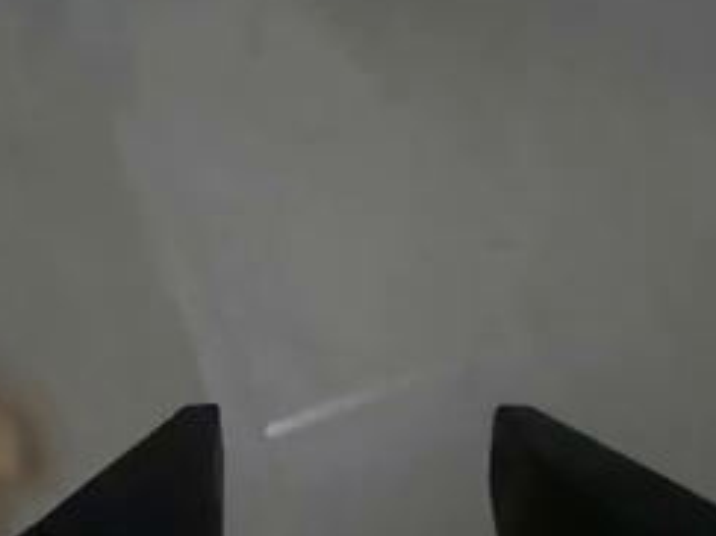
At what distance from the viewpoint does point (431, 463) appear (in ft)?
0.67

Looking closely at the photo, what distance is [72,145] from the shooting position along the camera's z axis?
23.1cm

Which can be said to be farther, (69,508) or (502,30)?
(502,30)

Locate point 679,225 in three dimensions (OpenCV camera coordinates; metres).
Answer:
(0.065, -0.009, 0.204)

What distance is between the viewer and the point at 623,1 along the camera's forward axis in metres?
0.21

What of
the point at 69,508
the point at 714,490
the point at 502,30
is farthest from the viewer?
the point at 502,30

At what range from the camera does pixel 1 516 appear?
0.22 m

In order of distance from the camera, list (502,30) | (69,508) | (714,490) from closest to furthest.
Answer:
(69,508) → (714,490) → (502,30)

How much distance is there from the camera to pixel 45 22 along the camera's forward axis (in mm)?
238

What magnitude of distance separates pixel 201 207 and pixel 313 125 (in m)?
0.03

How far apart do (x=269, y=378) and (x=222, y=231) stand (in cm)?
3.6

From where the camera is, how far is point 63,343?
0.22 metres

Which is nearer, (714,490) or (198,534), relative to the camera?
(198,534)

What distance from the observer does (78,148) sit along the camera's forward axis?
0.756 feet

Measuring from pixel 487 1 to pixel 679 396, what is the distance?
95 millimetres

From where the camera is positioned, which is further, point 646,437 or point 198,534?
point 646,437

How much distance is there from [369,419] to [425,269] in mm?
35

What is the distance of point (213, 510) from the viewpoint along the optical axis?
0.09 meters

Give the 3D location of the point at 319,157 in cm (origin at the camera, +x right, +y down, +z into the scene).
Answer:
(-0.9, -2.5, 22.0)

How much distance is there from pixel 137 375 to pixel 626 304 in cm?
10.8

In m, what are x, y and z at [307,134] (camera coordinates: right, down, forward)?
(-0.012, -0.031, 0.221)

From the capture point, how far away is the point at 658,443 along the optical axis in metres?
0.20
